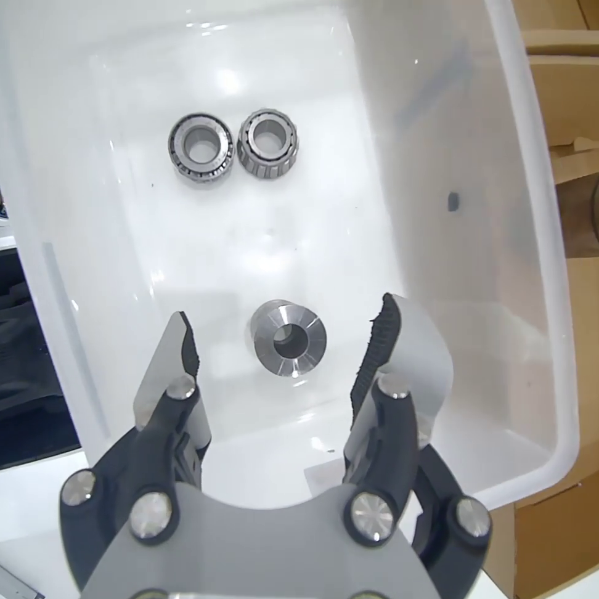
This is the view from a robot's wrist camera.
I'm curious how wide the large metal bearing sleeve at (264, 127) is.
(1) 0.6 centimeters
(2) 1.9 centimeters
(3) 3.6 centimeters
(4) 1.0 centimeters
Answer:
3
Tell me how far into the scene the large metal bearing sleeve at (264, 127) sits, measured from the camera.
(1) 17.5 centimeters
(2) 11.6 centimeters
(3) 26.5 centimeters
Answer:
1
